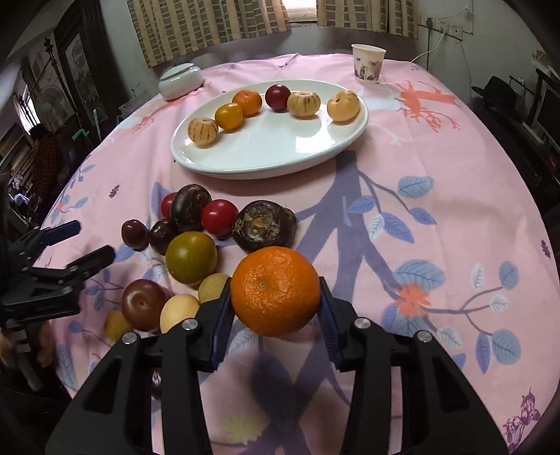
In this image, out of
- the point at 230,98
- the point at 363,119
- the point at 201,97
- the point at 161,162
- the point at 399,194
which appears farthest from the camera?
the point at 201,97

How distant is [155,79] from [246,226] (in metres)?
1.60

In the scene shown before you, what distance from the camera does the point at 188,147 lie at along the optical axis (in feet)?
0.82

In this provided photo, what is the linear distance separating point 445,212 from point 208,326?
201 mm

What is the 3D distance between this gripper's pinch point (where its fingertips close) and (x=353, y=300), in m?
0.05

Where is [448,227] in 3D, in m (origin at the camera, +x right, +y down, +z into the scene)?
(0.147, -0.001, 0.143)

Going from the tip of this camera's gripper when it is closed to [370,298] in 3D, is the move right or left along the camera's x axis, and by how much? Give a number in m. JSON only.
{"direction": "right", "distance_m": 0.061}

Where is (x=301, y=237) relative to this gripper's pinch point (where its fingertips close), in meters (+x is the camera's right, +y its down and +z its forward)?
(0.018, -0.030, 0.038)

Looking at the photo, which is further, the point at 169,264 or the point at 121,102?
the point at 121,102

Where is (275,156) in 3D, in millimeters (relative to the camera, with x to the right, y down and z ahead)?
(-1, -78, 223)

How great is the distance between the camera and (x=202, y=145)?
0.25 metres

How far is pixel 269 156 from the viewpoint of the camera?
8.85 inches

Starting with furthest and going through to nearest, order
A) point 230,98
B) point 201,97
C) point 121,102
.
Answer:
point 121,102 → point 201,97 → point 230,98

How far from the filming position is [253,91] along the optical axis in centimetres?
27.2

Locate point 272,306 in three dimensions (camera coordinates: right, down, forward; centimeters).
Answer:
(-0.2, 3.3, 8.7)

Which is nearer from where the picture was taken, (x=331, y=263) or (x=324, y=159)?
(x=331, y=263)

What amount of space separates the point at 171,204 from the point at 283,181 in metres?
0.10

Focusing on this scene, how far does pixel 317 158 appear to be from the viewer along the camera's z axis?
0.17 metres

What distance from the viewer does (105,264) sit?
0.14 meters

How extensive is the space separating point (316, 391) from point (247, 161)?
0.22 meters

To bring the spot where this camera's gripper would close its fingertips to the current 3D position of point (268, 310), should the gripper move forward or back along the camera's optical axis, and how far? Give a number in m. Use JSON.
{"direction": "back", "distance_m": 0.043}

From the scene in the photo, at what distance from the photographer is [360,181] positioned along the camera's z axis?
0.605 ft

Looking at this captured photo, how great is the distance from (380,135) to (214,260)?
0.23 metres

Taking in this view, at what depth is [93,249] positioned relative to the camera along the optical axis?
0.654ft

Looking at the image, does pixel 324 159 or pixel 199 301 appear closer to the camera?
pixel 199 301

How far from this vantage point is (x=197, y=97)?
42.9 centimetres

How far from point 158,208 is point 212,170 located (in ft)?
0.27
